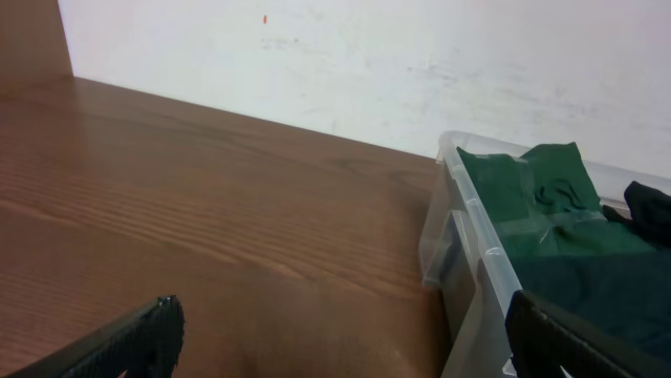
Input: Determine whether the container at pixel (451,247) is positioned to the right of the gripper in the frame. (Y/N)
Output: Y.
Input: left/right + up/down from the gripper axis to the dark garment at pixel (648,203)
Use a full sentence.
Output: The gripper should go 29.1 cm to the right and 7.7 cm down.
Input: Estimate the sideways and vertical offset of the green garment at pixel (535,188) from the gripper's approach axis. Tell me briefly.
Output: Shift 17.4 cm to the right and 5.7 cm down.
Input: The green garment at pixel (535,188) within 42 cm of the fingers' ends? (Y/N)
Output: Y.
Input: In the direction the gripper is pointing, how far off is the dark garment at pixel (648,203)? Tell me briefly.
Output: Roughly 20.7 cm.
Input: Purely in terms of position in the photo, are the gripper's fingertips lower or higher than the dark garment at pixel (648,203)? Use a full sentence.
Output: In the photo, the gripper's fingertips appear lower than the dark garment at pixel (648,203).
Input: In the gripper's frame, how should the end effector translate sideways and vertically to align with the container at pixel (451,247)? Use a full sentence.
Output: Move the gripper 10.3 cm to the right and 10.8 cm down.
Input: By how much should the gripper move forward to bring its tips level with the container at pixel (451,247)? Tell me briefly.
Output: Approx. 18.1 cm.
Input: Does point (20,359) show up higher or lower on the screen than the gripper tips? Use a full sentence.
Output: In the picture, point (20,359) appears lower than the gripper tips.
